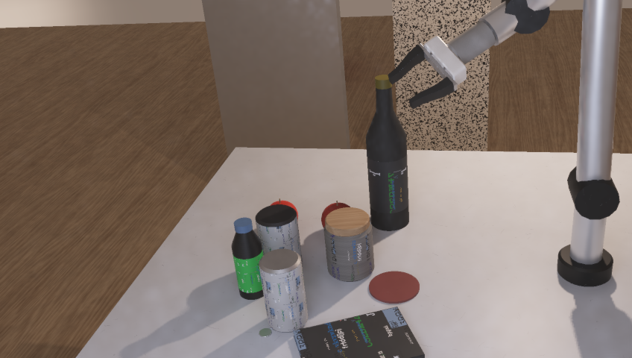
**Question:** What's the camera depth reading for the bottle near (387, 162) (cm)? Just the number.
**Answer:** 126.9

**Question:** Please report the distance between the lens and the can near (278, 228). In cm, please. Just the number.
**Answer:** 118.9

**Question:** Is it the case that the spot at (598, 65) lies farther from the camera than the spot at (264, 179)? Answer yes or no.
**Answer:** no

